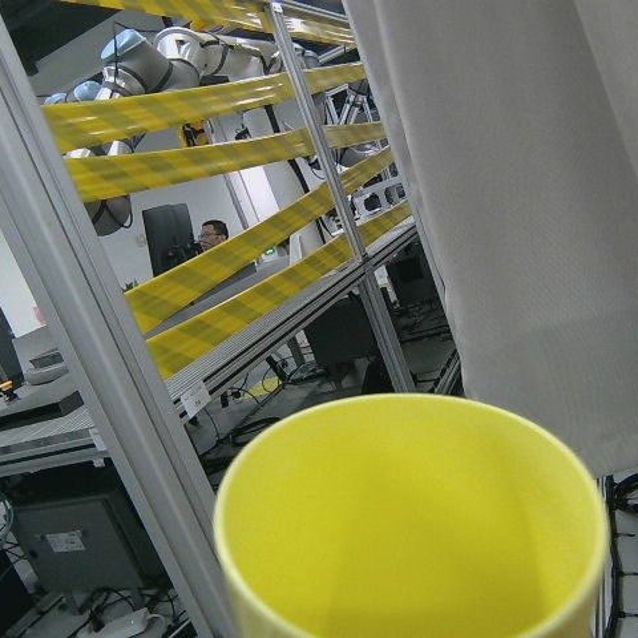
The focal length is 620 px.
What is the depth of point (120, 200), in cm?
164.2
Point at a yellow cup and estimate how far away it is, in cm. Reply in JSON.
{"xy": [380, 515], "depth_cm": 15.9}
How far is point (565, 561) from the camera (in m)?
0.123
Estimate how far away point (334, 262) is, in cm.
207.4
